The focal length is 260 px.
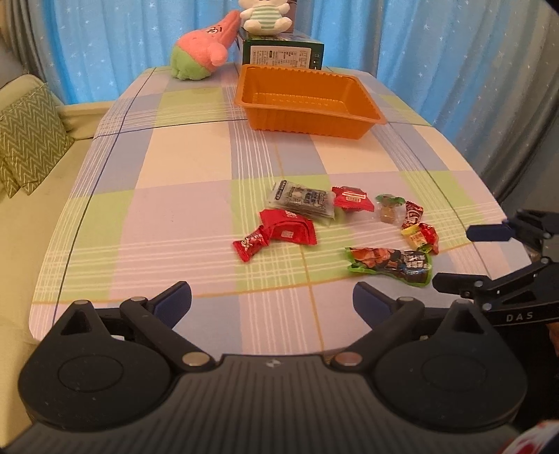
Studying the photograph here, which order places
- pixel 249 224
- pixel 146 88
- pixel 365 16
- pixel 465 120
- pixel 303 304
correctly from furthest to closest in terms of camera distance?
1. pixel 465 120
2. pixel 365 16
3. pixel 146 88
4. pixel 249 224
5. pixel 303 304

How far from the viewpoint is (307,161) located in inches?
16.30

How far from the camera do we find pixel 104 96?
3.299ft

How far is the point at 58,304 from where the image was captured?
220mm

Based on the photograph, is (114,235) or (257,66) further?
(257,66)

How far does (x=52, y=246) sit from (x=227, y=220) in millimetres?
259

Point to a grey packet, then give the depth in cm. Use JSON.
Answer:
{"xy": [300, 201], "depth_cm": 32.5}

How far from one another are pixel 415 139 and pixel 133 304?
0.611 m

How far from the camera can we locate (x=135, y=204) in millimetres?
327

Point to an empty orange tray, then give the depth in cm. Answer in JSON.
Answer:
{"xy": [307, 121], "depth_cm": 43.1}

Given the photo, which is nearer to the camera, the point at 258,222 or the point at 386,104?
the point at 258,222

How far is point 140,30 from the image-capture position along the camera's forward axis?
747mm

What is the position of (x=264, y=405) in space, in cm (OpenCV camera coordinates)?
(-0.2, 3.9, 4.5)

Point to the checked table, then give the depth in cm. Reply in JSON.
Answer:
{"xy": [175, 168], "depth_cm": 37.9}

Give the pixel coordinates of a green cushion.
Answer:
(28, 140)

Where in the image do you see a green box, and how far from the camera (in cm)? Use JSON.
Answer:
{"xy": [283, 56], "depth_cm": 54.7}

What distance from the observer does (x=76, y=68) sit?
2.785ft

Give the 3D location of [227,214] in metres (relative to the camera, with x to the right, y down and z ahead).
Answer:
(-0.058, -0.008, 0.329)

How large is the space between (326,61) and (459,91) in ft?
2.016

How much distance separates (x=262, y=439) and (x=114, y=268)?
0.293 meters

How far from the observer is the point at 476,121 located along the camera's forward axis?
88.5 centimetres

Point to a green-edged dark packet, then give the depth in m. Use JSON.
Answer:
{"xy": [390, 265], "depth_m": 0.276}

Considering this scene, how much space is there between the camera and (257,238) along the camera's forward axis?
0.286 meters
